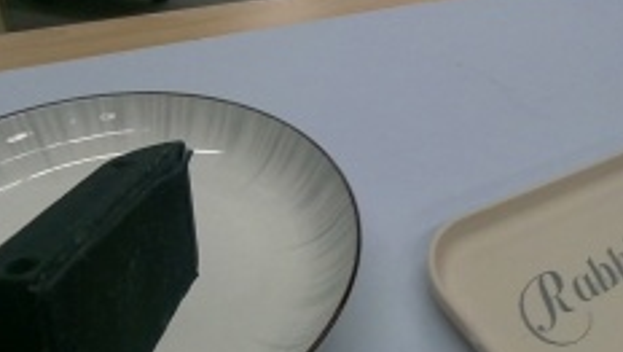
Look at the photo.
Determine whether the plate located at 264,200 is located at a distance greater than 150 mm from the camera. Yes.
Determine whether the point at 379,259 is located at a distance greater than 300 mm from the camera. No.
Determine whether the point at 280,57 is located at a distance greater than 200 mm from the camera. Yes.
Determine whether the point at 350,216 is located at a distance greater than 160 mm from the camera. Yes.
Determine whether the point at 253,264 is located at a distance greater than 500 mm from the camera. No.
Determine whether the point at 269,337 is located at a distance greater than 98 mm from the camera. Yes.
